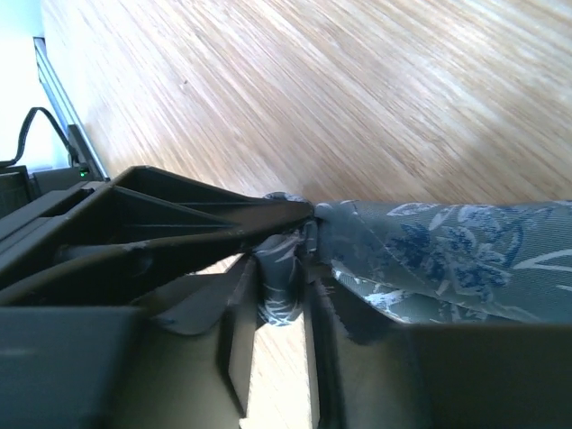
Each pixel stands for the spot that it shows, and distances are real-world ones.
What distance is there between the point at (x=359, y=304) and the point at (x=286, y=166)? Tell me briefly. They're about 9.4cm apart.
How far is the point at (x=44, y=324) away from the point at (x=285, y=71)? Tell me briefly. 14.3cm
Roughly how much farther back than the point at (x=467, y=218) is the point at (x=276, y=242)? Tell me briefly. 3.1cm farther.
